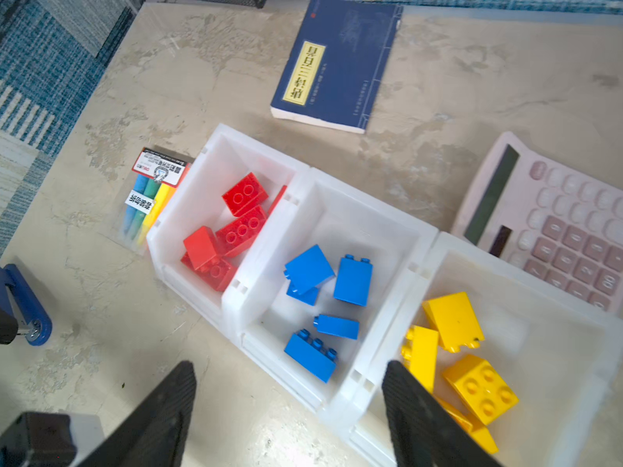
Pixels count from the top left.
Q: Could the gripper sweep through the whole left half of the photo and hit the blue stapler?
[A] yes [B] no
A: A
Q: With y pointing up, when moving the mouse from the pink calculator to the yellow lego at 450,313, is the vertical offset negative or positive?
[A] negative [B] positive
A: A
Q: Wiping the photo from its right edge toward its left edge, which gets reached sooner, the blue stapler or the yellow lego at 450,313?
[A] the yellow lego [B] the blue stapler
A: A
Q: Would an arrow drawn from the gripper pointing toward the pink calculator aim to the left or right?
[A] left [B] right
A: B
Q: If the robot kept only the left half of the image, would the pink calculator still be visible?
[A] yes [B] no
A: B
Q: Would a student be correct in claiming the camera is closer to the yellow lego at 450,313 than to the blue stapler?
[A] no [B] yes
A: B
